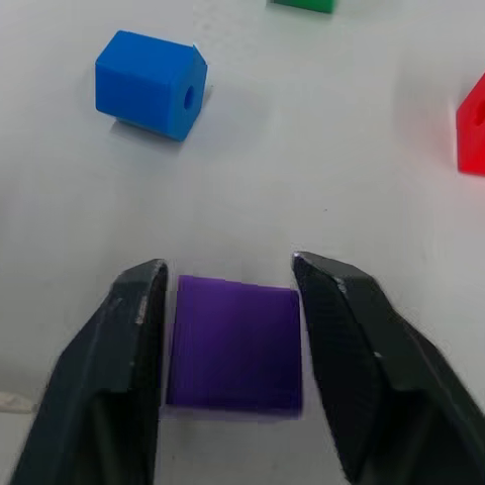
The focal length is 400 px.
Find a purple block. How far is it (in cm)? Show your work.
Position in the image: (235, 345)
Endpoints: (171, 340), (300, 351)
Span in the image = √((300 - 171)² + (351 - 340)²) = 129 px
True span ≈ 2.9 cm
Distance = focal length · true span / span in the image = 400 · 2.9 / 129 = 9.0 cm
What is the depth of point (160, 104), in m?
0.128
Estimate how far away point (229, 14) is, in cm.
18.1
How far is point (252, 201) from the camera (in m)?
0.134
